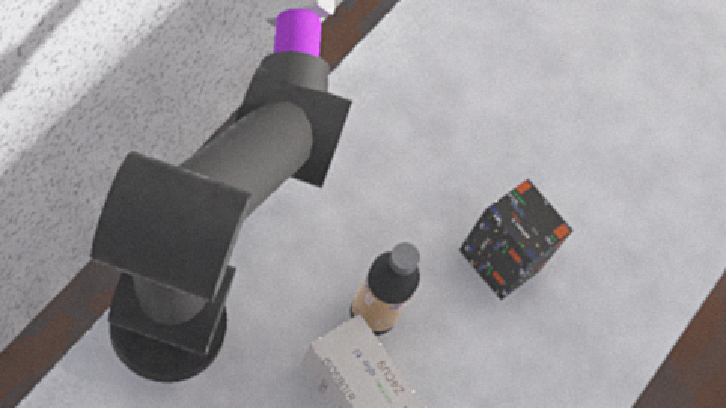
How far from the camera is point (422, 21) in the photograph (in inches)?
66.76

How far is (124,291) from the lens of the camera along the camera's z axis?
1.33 metres

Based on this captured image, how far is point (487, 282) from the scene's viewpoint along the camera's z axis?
1560 mm

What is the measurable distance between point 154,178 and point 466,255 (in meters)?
0.58

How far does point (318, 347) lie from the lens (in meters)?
1.42

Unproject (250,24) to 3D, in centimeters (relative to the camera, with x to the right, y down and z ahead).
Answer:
(-17.9, -28.6, 215.6)

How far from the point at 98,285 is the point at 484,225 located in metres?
0.96

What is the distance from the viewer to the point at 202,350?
4.442 feet

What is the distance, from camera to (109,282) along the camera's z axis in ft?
7.41

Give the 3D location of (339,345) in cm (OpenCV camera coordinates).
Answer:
(-2.5, 14.9, 142.5)

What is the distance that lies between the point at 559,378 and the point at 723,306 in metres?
1.01

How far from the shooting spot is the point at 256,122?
127.2 cm

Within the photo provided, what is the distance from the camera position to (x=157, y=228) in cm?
105.7

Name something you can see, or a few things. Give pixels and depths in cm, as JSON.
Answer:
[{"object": "box", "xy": [514, 238], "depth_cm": 145.7}, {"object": "bottle", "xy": [387, 288], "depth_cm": 139.6}]
